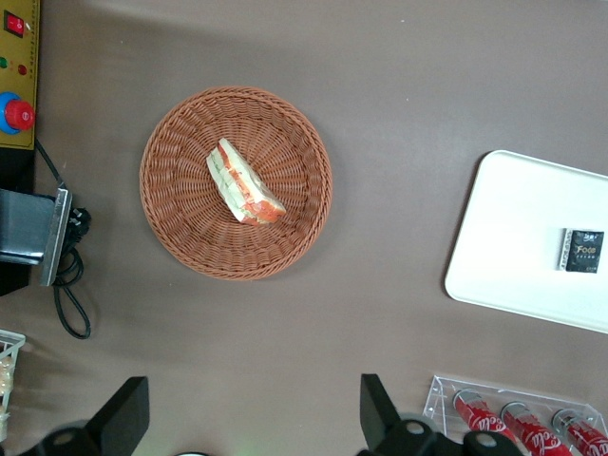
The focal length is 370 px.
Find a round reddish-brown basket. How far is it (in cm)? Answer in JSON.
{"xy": [191, 218], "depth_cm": 60.3}
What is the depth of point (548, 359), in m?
0.66
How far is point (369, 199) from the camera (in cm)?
62.4
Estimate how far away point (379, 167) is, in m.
0.62
